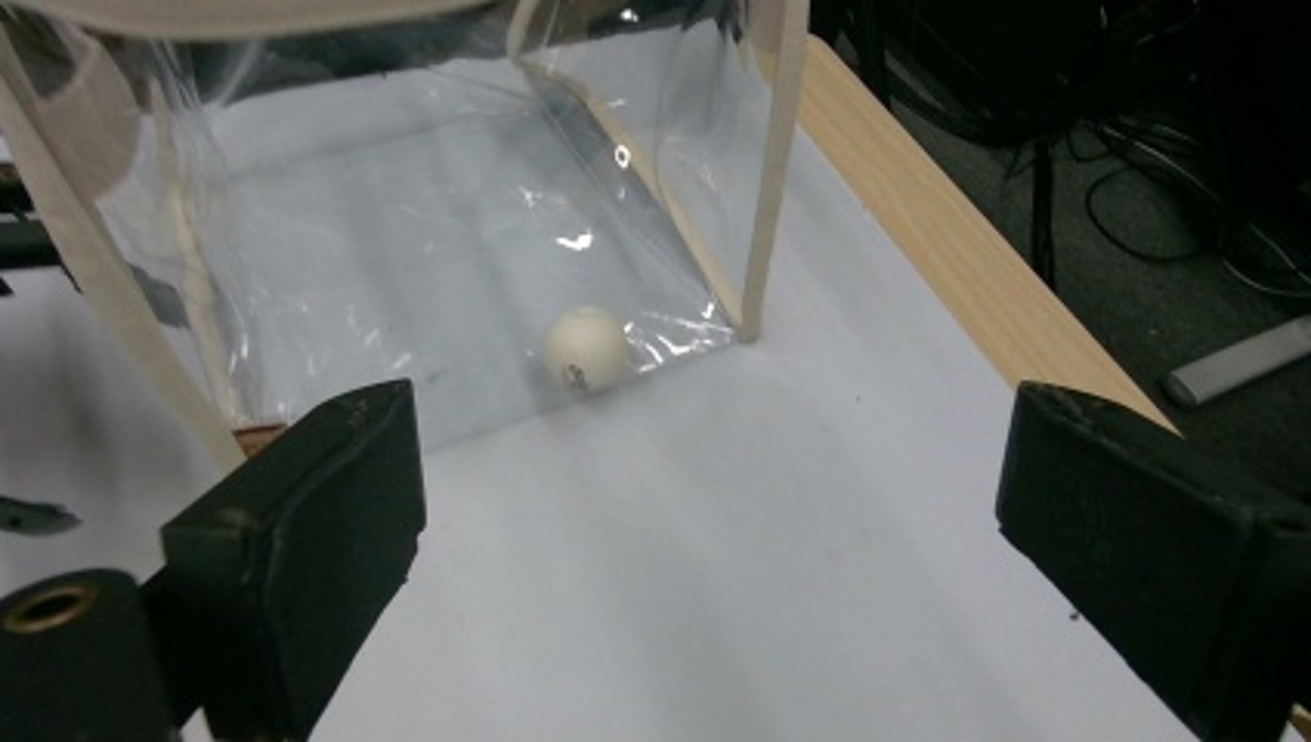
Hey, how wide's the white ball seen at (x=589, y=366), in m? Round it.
The white ball seen at (x=589, y=366): about 0.04 m.
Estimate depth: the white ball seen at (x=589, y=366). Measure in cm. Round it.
The depth is 33 cm.
